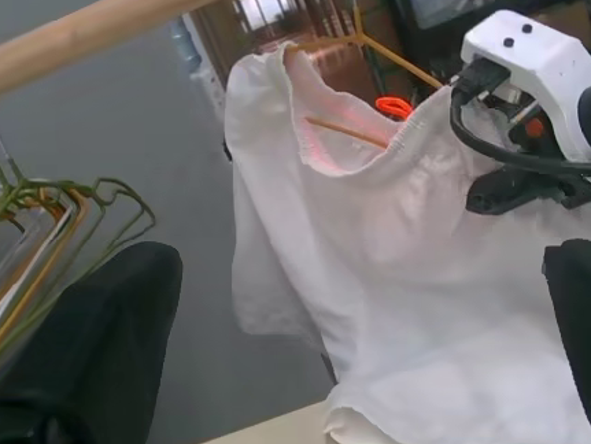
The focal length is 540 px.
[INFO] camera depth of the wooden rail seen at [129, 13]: 33.0 cm
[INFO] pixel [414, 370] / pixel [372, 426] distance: 5.2 cm
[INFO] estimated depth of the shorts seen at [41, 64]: not found
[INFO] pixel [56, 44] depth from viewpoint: 33.7 cm
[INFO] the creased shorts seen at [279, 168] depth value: creased shorts not found
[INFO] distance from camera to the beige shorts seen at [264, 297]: not found
